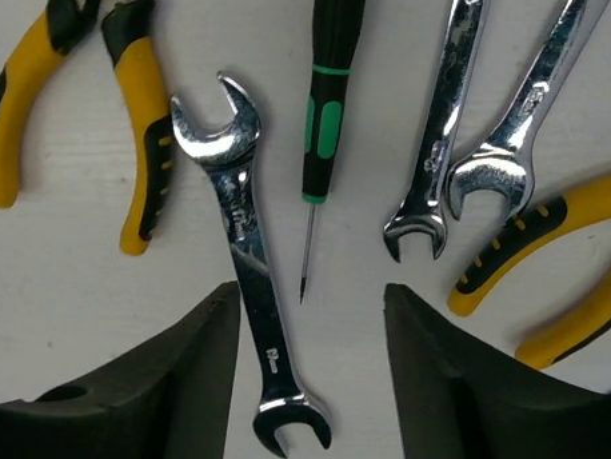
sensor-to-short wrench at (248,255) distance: 214 mm
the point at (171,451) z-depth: 82 mm
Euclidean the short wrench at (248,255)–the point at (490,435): 160 mm
